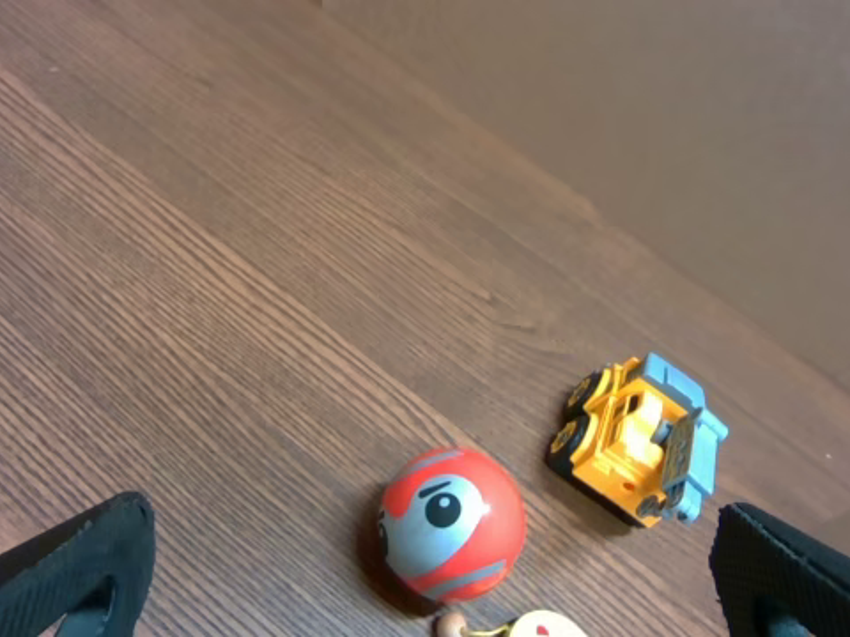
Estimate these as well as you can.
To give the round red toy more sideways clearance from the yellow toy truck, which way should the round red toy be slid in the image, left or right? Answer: left
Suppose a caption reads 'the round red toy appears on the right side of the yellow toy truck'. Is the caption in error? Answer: yes
